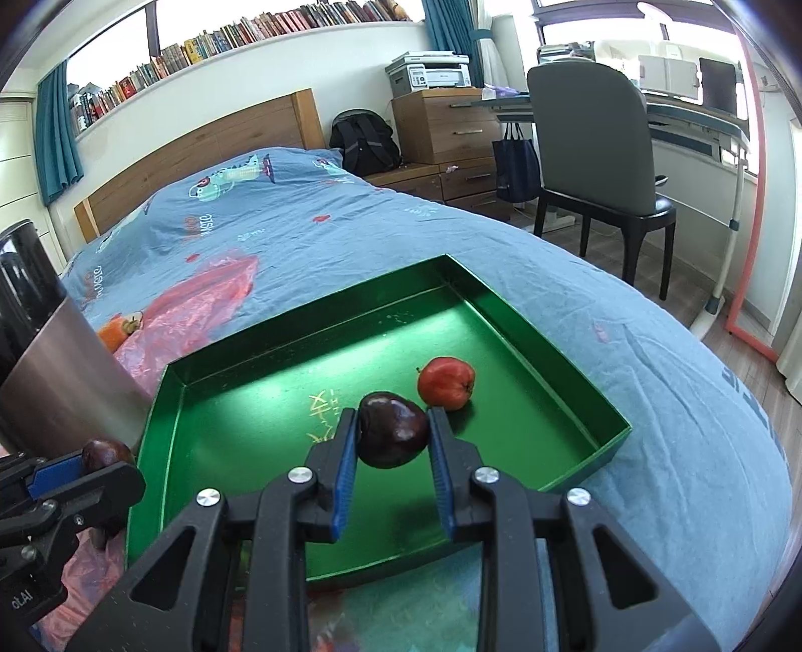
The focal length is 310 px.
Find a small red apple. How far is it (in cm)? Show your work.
Pixel: (446, 382)
Opposite edges: (418, 376), (473, 390)
Size in the image = sqrt((473 - 418)^2 + (390 - 376)^2) = 57 px
Physical size ≈ 3.4 cm
Depth = focal length * physical size / size in the image = 310 * 3.4 / 57 = 18.5 cm
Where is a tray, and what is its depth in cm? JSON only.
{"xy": [507, 311], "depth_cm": 20.9}
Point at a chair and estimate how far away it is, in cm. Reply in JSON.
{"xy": [597, 126], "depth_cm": 54.7}
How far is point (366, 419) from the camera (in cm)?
11.0
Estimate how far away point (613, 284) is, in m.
0.256
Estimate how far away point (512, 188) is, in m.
1.322
